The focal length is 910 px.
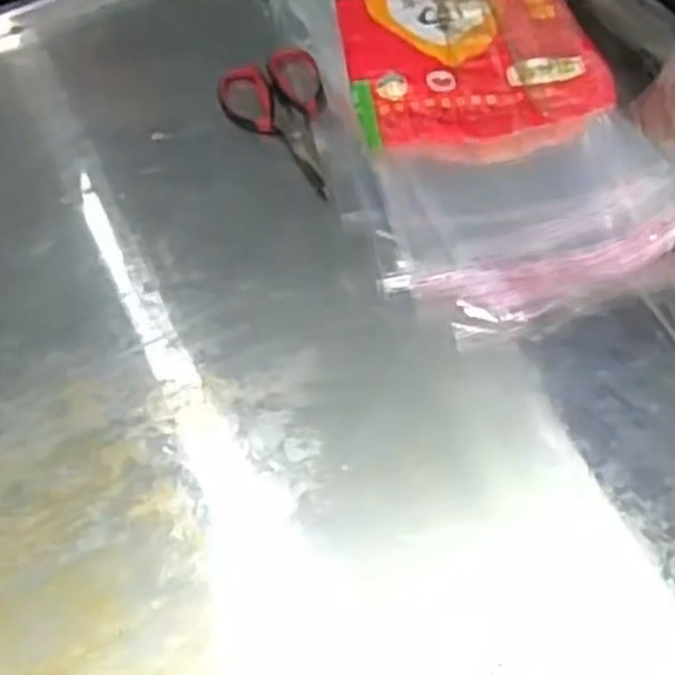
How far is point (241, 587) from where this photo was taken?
56.5cm

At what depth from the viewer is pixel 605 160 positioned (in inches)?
28.86

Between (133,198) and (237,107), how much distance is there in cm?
13.4

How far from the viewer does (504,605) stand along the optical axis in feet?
1.832

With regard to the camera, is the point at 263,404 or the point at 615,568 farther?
the point at 263,404

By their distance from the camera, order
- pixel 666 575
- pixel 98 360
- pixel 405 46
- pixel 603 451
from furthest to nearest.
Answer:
pixel 405 46 → pixel 98 360 → pixel 603 451 → pixel 666 575

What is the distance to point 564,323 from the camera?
66.5 centimetres

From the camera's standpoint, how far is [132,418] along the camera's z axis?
66.0 cm

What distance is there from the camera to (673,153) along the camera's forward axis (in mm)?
739

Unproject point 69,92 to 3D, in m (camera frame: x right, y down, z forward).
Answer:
(-0.246, -0.225, 0.859)

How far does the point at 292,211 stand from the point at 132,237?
133mm

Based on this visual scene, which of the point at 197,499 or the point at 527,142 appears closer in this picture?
the point at 197,499

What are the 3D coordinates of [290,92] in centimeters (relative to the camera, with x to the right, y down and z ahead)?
(-4.2, -21.8, 83.0)

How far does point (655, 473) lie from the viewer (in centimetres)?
58.9

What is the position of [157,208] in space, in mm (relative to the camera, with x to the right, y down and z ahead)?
(-150, -107, 774)

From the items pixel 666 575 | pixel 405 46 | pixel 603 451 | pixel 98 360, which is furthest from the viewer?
pixel 405 46

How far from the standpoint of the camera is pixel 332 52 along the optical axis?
2.794 ft

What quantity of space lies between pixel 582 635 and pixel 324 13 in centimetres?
62.5

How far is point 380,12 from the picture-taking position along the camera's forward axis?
865 millimetres

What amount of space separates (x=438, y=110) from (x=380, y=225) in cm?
12.2

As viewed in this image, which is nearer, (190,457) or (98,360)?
(190,457)

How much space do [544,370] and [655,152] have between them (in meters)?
0.219

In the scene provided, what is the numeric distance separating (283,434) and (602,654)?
0.252 m
